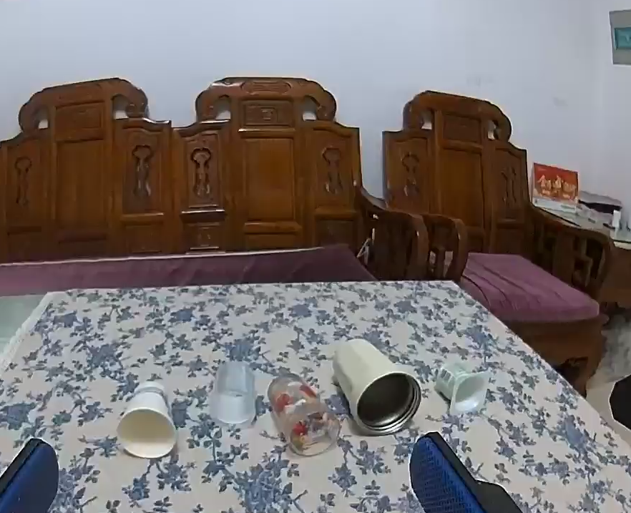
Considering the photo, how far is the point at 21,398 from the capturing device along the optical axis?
511mm

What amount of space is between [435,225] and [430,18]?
1.000 meters

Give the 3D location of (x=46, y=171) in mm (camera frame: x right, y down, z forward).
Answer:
(-1003, -360, 1433)

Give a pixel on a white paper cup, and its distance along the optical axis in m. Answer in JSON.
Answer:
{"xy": [149, 421], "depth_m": 0.442}

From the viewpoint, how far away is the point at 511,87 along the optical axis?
1.769 meters

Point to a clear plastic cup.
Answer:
(235,396)

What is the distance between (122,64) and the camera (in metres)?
1.458

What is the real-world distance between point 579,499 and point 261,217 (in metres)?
1.386

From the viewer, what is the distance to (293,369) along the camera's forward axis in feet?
2.191

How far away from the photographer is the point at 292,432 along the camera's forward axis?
0.517 meters

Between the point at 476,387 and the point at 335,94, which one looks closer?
the point at 476,387

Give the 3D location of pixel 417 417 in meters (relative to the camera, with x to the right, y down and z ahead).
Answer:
(0.148, 0.216, 0.571)

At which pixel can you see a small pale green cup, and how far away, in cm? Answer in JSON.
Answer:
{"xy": [462, 385], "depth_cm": 58.5}

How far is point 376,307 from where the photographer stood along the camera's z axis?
914 mm

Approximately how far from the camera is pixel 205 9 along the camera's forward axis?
4.839 ft

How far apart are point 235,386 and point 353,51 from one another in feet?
4.922

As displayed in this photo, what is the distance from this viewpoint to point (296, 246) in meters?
1.652

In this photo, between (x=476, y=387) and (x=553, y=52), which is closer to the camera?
(x=476, y=387)

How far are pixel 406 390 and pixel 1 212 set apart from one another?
1624 mm
